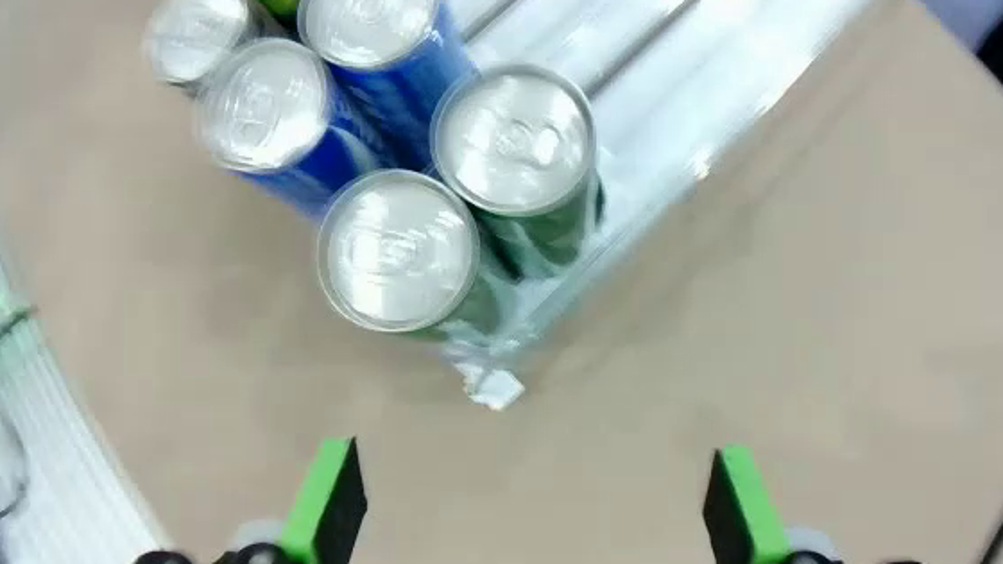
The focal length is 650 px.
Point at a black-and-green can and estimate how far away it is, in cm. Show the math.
Location: (514, 136)
Edges: (475, 207), (590, 113)
Size in the image = √((590 − 475)² + (207 − 113)²) = 149 px
Real size ≈ 4.8 cm
Depth = focal length × real size / size in the image = 650 × 4.8 / 149 = 20.9 cm
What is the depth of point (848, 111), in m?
0.336
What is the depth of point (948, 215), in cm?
32.2
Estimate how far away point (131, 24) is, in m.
0.400
